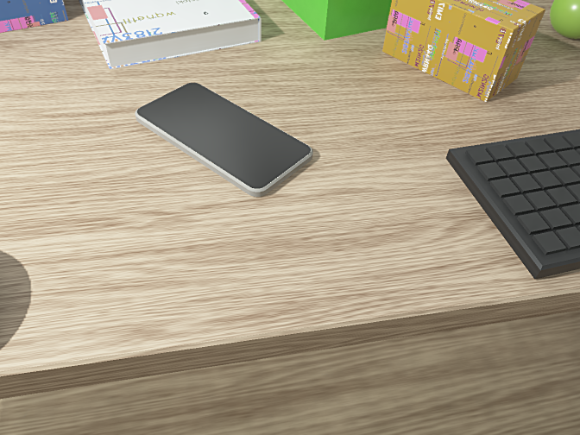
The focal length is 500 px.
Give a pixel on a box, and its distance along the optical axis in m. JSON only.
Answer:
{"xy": [463, 40], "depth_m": 0.473}

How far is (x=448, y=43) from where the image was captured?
0.49 metres

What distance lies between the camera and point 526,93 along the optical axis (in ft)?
1.65

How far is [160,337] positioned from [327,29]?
39.1 centimetres

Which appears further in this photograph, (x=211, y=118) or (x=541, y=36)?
(x=541, y=36)

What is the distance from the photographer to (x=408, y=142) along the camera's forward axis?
0.44 m

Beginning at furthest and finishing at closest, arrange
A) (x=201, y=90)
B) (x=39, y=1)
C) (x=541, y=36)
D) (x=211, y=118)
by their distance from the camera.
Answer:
(x=541, y=36) → (x=39, y=1) → (x=201, y=90) → (x=211, y=118)

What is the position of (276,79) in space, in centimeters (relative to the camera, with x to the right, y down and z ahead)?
(-1.3, -13.6, 50.0)

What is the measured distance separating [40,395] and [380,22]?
40.48 inches

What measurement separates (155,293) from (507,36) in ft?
1.20

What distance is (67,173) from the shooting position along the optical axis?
394 mm

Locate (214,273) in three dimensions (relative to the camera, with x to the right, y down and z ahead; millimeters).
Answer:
(-50, 37, 335)

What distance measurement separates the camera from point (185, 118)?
1.430ft

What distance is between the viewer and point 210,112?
0.44 m

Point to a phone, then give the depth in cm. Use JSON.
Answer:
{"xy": [225, 138], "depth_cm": 42.0}

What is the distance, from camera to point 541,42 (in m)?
0.58

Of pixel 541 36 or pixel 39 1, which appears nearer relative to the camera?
pixel 39 1

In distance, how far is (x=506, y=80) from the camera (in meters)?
0.50

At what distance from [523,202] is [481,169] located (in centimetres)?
4.2
